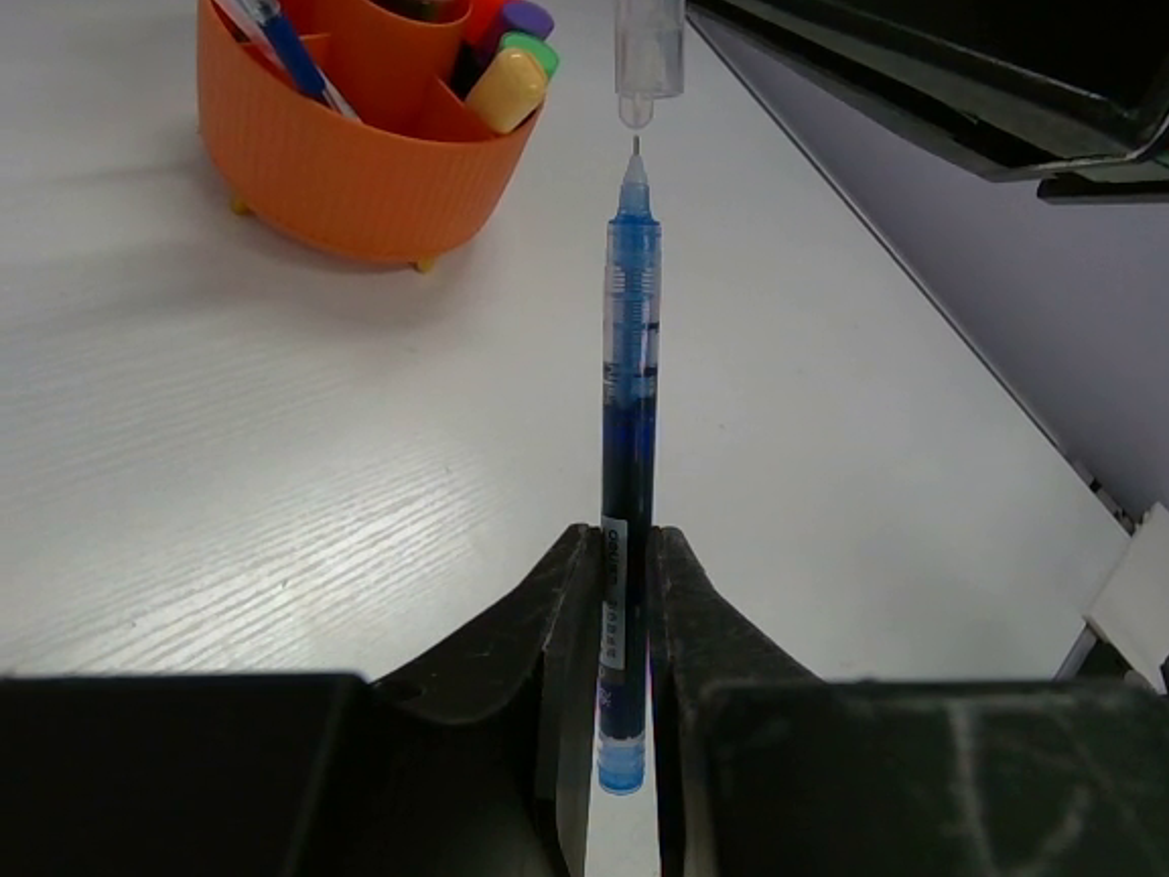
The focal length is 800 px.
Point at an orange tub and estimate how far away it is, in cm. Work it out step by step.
Position in the image: (398, 187)
Edge pixels: (306, 242), (383, 11)
Size in pixels = sqrt((383 - 306)^2 + (242 - 11)^2) = 243 px
Actual size: about 10.5 cm
Distance = focal length * actual size / size in pixels = 800 * 10.5 / 243 = 34.6 cm
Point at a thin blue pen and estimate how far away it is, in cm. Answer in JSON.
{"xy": [634, 268], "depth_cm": 13.3}
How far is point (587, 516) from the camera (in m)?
0.384
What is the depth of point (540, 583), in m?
0.110
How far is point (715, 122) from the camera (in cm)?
64.0
